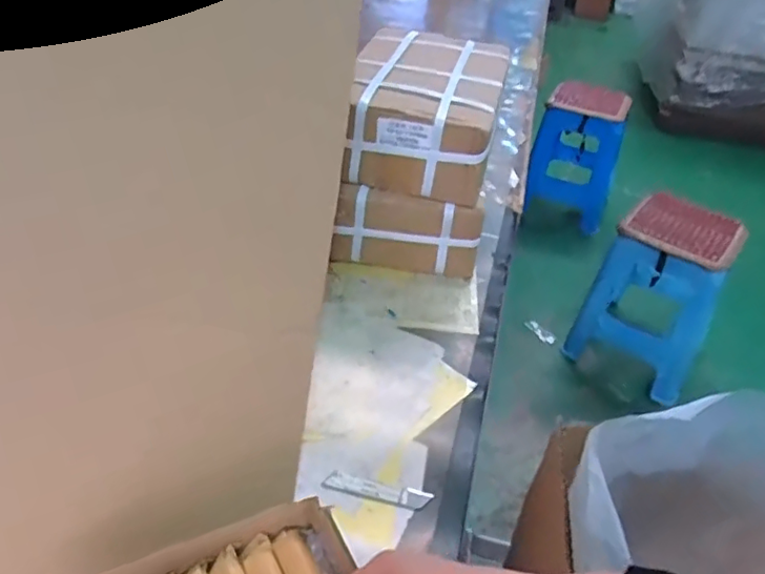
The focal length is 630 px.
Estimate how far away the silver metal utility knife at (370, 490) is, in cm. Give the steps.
Edges: (325, 477), (428, 503)
True span across the line of sight ≈ 10.4 cm
Apparent span = √((428 − 325)² + (503 − 477)²) = 106 px
Depth = focal length × true span ÷ apparent span = 630 × 10.4 ÷ 106 = 61.8 cm
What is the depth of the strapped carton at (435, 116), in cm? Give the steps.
Edges: (439, 34), (405, 194)
True span across the line of sight ≈ 23.5 cm
Apparent span = √((439 − 405)² + (194 − 34)²) = 164 px
Depth = focal length × true span ÷ apparent span = 630 × 23.5 ÷ 164 = 90.3 cm
